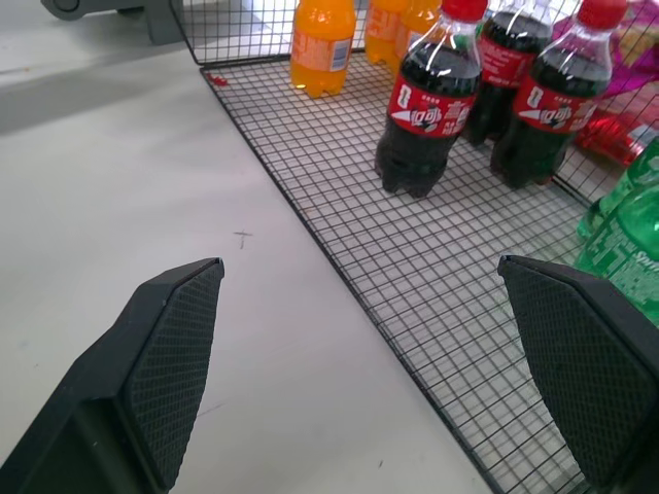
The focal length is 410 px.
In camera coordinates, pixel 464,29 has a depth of 271 millimeters.
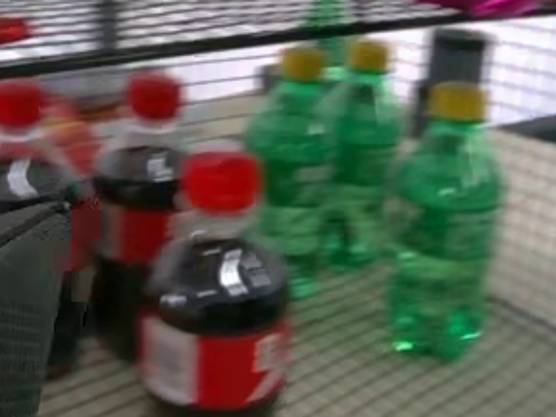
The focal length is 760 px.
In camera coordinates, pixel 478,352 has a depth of 461 millimeters.
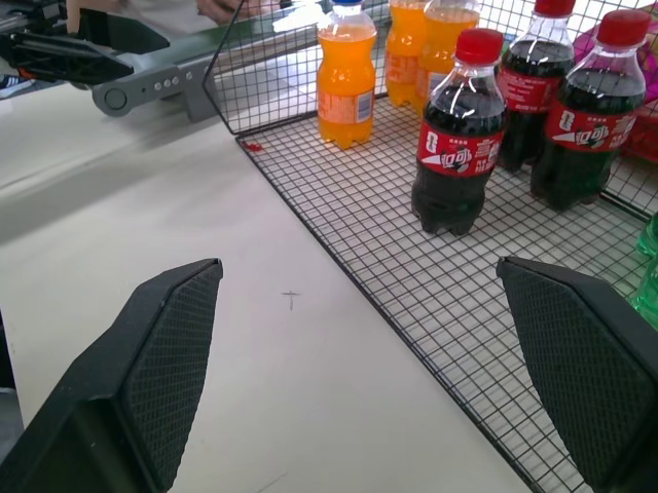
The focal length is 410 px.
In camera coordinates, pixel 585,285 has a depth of 76 millimeters.
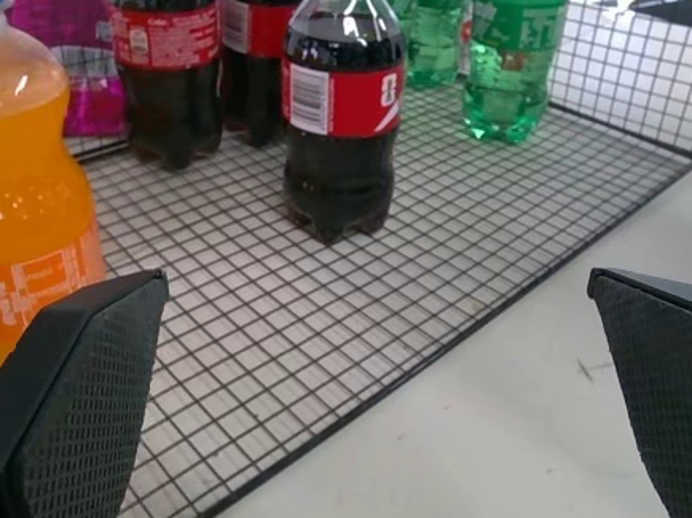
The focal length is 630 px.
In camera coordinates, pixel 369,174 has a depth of 317 millimeters.
